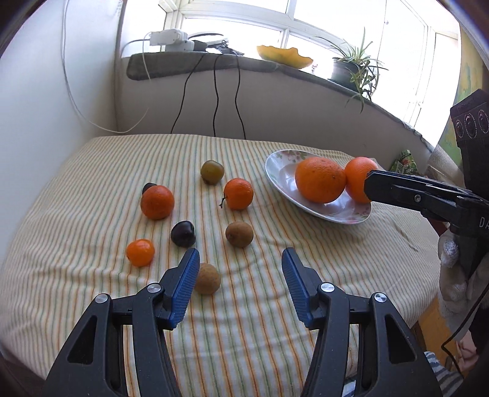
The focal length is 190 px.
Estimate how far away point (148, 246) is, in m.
0.151
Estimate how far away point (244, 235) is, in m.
0.175
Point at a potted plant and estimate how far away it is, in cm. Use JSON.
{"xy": [355, 71], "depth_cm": 39.5}
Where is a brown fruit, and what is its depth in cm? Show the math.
Pixel: (240, 234)
Edges: (225, 234), (253, 234)
Size in the image = 253 - 225 = 28 px
Physical size ≈ 2.7 cm
Distance from the camera = focal length × physical size / size in the image = 190 × 2.7 / 28 = 18.3 cm
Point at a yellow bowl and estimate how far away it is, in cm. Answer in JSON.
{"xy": [289, 57], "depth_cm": 40.0}
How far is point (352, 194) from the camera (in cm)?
23.2
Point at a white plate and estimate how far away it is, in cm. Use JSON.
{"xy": [281, 164], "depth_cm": 28.9}
